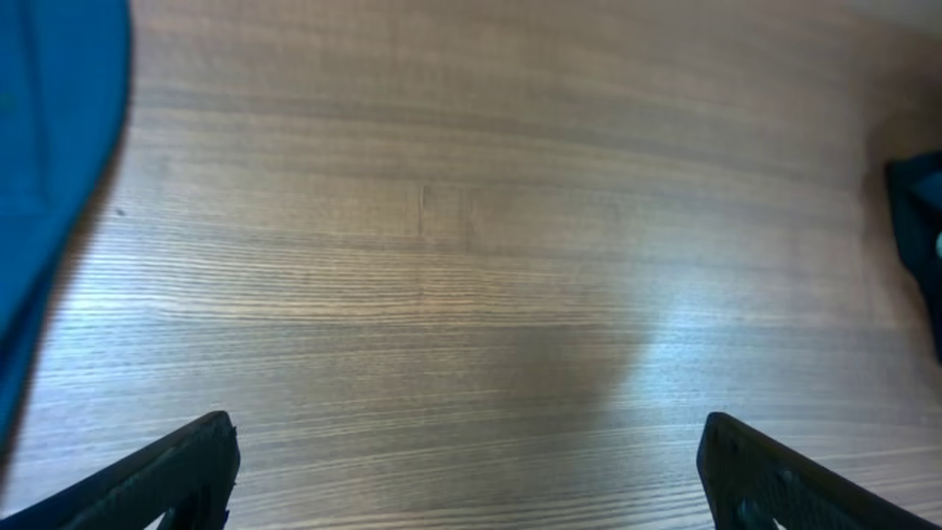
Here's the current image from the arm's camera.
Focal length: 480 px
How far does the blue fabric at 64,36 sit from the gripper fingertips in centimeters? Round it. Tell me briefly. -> Something like 35 cm.
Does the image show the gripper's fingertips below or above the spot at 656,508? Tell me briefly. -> In the image, the gripper's fingertips are above the spot at 656,508.
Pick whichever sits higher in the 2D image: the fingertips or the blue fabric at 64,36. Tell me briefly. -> In the 2D image, the blue fabric at 64,36 appears higher than the fingertips.
